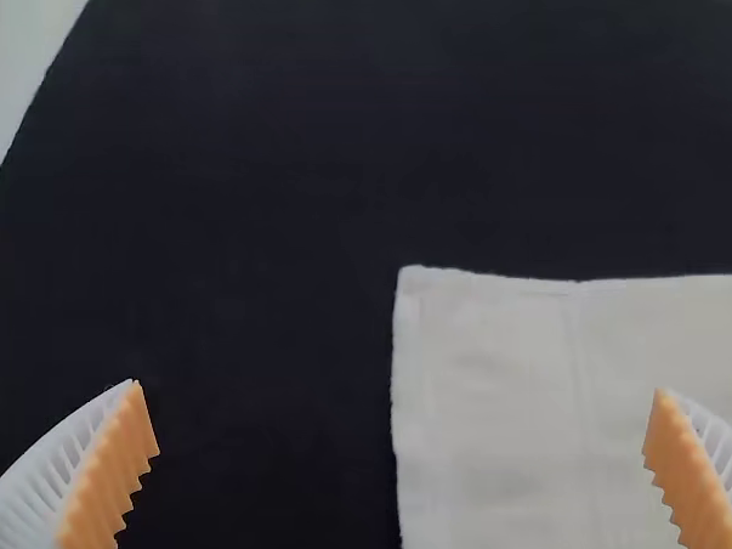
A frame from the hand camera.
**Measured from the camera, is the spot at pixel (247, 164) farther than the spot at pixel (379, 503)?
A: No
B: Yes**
B

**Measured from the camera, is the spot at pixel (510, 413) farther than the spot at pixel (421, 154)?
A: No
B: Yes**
A

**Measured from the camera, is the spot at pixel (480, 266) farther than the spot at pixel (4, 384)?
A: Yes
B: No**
A

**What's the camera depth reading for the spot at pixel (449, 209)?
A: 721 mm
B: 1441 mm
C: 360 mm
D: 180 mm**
C

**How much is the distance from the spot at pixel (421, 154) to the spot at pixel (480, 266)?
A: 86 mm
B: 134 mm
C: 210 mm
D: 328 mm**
A

